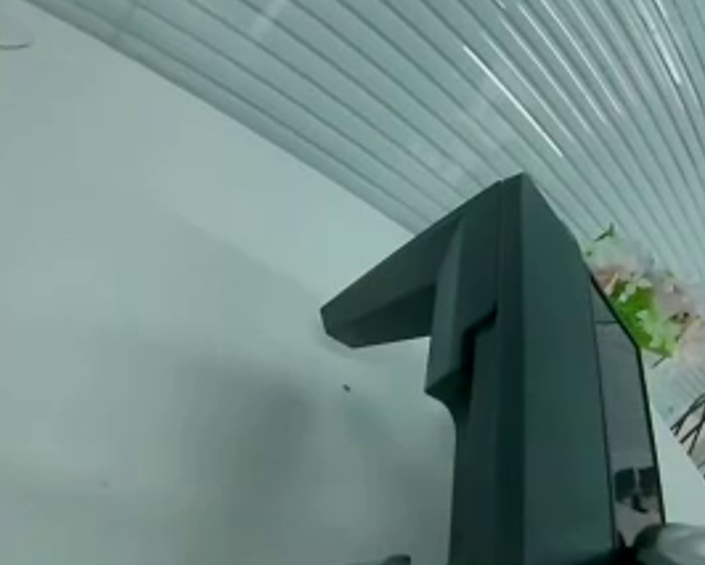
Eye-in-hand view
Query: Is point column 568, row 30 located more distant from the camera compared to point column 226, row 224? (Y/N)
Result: Y
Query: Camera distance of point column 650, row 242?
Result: 49 cm
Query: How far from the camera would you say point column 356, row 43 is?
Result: 35 cm
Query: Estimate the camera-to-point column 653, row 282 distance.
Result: 30 cm
